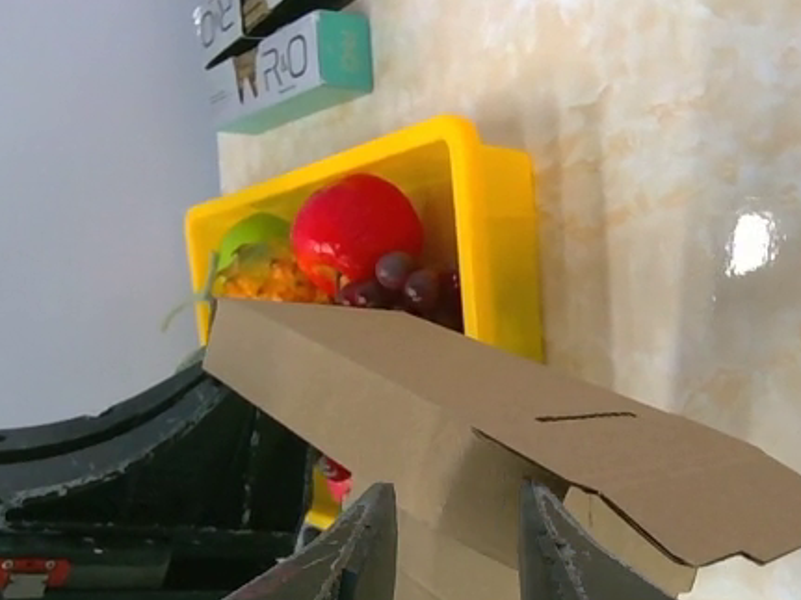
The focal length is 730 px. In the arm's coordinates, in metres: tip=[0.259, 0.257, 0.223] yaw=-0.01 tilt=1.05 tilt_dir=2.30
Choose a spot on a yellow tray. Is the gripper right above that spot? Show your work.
Yellow tray: pixel (469, 186)
Where the gripper would land: (593, 460)
Gap right in the image ≈ -0.167 m
Gap up in the image ≈ 0.084 m
Image right, in the arm's axes = (cos(yaw), sin(yaw)) = (cos(-0.01), sin(-0.01)) = (1.000, -0.010)
Image up, in the arm's axes = (-sin(yaw), cos(yaw)) = (0.010, 1.000)
Move = gap right × image right + gap up × image up = -0.167 × (1.000, -0.010) + 0.084 × (0.010, 1.000) = (-0.166, 0.086) m
Target = tip + move = (0.259, 0.257) + (-0.166, 0.086) = (0.093, 0.343) m
Distance to move = √((-0.166)² + 0.086²) = 0.187 m
Lined up (within 0.02 m)? 0.187 ≥ 0.02, so no
